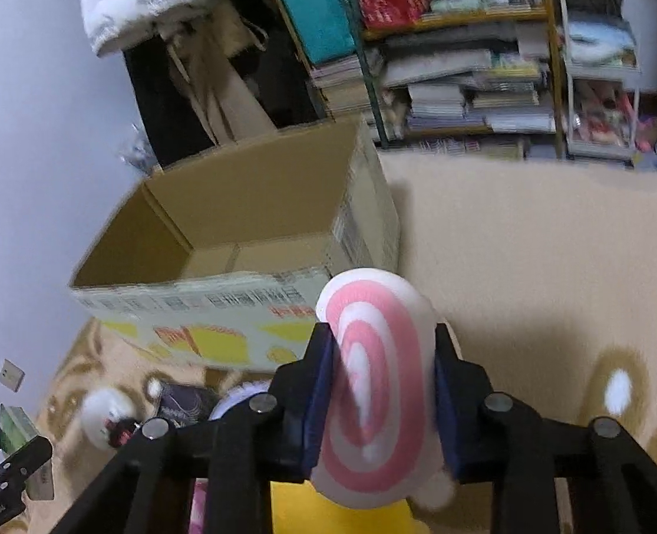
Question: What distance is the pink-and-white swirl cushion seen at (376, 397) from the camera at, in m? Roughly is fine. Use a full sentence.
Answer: The pink-and-white swirl cushion seen at (376, 397) has a depth from the camera of 0.09m.

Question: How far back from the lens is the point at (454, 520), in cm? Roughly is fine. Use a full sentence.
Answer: The point at (454, 520) sits 16cm from the camera.

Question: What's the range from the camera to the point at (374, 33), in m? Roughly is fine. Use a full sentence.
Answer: The point at (374, 33) sits 0.78m from the camera.

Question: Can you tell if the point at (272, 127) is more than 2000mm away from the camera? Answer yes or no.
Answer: no

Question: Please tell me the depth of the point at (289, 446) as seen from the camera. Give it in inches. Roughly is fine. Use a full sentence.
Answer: The camera is separated from the point at (289, 446) by 3in.

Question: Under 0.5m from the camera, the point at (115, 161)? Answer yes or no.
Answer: no

